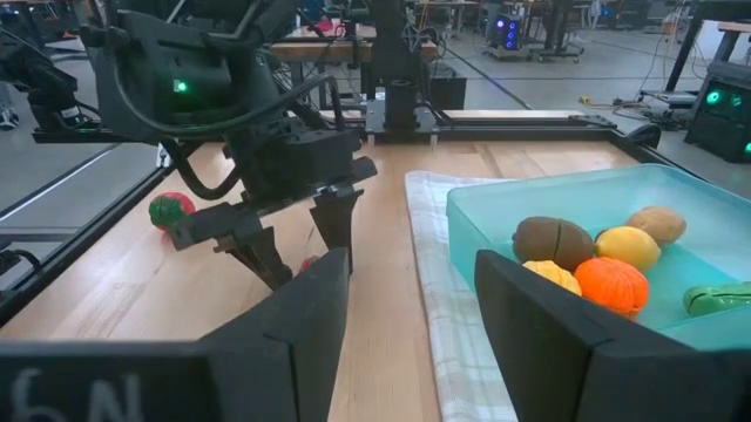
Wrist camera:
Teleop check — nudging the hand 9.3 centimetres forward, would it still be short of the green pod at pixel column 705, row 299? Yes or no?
Yes
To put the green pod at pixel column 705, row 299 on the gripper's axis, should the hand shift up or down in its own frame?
It's down in the gripper's frame.
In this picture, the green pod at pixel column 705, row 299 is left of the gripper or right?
I'd say right.
